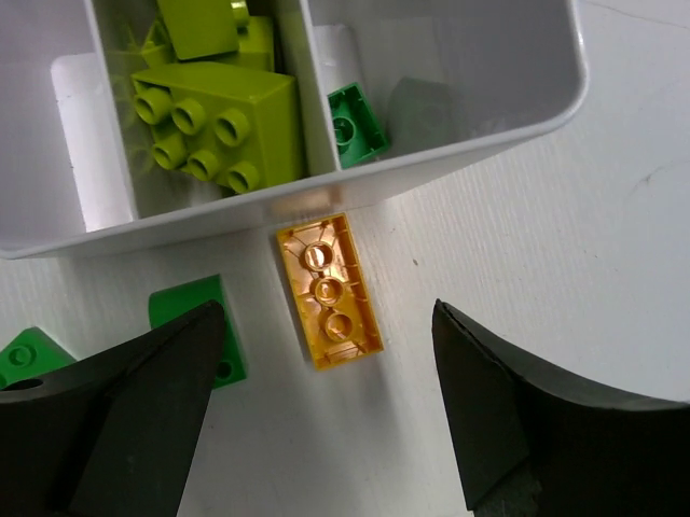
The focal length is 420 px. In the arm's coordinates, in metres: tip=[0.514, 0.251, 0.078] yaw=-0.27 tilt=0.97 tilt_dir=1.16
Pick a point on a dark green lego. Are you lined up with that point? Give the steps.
Dark green lego: pixel (360, 139)
Spot straight below the gripper: (313, 307)
Error right in the image ≈ 0.020 m
Error up in the image ≈ 0.076 m
Image right, in the arm's axes = (cos(yaw), sin(yaw)) = (cos(-0.27), sin(-0.27)) = (0.964, -0.267)
Image up, in the arm's axes = (-sin(yaw), cos(yaw)) = (0.267, 0.964)
Move = error right × image right + error up × image up = 0.020 × (0.964, -0.267) + 0.076 × (0.267, 0.964) = (0.040, 0.068) m
Target = tip + move = (0.514, 0.251) + (0.040, 0.068) = (0.554, 0.319) m
Distance to move = √(0.040² + 0.068²) = 0.079 m
Lined up (within 0.02 m)? 0.079 ≥ 0.02, so no
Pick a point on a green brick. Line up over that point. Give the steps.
Green brick: pixel (223, 121)
Spot straight below the gripper: (313, 307)
Error right in the image ≈ -0.034 m
Error up in the image ≈ 0.053 m
Image right, in the arm's axes = (cos(yaw), sin(yaw)) = (cos(-0.27), sin(-0.27)) = (0.964, -0.267)
Image up, in the arm's axes = (-sin(yaw), cos(yaw)) = (0.267, 0.964)
Move = error right × image right + error up × image up = -0.034 × (0.964, -0.267) + 0.053 × (0.267, 0.964) = (-0.019, 0.060) m
Target = tip + move = (0.514, 0.251) + (-0.019, 0.060) = (0.495, 0.311) m
Distance to move = √((-0.019)² + 0.060²) = 0.063 m
Already lined up (within 0.02 m)? 0.063 ≥ 0.02, so no
